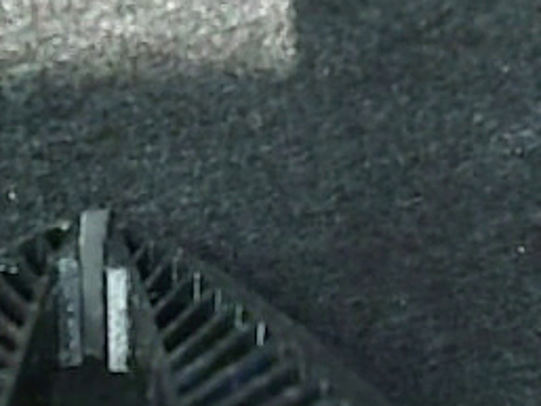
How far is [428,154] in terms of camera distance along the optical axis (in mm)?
137

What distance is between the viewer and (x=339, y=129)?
13.4cm

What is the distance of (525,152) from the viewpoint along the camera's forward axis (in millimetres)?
139

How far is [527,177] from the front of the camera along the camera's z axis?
0.461 ft

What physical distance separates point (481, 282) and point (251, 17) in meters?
0.052

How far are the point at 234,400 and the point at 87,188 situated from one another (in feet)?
0.164

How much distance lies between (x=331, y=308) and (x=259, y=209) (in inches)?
0.75

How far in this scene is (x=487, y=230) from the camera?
143 millimetres

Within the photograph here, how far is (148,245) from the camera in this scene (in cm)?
12.2

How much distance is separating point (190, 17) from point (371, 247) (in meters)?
0.043

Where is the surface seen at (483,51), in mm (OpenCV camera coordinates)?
(29, -21, 133)

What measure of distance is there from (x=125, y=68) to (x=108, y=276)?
0.094 ft

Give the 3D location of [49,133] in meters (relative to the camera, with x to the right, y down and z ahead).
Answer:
(-0.030, -0.009, 0.129)

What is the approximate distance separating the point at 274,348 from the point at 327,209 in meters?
0.043

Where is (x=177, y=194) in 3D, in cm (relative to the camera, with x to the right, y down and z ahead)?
(-1.3, -0.1, 13.5)

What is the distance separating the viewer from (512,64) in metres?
0.134

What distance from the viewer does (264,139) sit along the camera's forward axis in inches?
5.27

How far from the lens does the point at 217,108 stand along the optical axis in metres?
0.131
